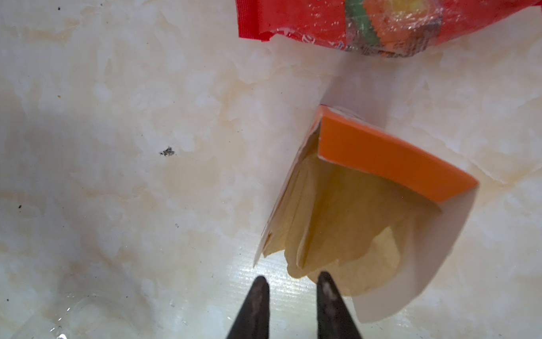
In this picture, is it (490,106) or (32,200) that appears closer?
(490,106)

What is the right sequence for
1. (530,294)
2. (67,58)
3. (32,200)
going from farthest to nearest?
(32,200) → (67,58) → (530,294)

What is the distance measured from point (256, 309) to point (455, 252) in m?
0.18

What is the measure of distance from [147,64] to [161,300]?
19.3 centimetres

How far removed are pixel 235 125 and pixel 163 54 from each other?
0.261ft

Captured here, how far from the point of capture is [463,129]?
17.3 cm

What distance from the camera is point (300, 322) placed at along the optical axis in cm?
23.3

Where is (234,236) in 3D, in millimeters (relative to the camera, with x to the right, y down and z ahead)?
(-29, 50, 231)

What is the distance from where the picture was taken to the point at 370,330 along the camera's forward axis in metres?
0.22

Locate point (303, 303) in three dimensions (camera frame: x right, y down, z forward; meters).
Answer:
(0.027, 0.100, 0.229)

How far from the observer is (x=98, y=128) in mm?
240

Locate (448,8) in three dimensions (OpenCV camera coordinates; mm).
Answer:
(92, -78, 123)

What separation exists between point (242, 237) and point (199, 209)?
1.68 inches

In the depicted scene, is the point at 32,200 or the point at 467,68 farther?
the point at 32,200

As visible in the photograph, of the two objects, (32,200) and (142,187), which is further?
(32,200)

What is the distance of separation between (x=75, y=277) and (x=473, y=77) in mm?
370

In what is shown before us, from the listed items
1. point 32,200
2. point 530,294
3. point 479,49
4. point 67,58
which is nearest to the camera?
point 479,49

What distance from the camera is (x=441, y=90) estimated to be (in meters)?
0.17

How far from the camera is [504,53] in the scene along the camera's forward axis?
0.16 m

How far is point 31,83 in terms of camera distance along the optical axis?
0.25 meters

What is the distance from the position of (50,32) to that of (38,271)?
0.21 m

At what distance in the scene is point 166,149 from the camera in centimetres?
22.9

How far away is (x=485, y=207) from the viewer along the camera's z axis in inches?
7.12
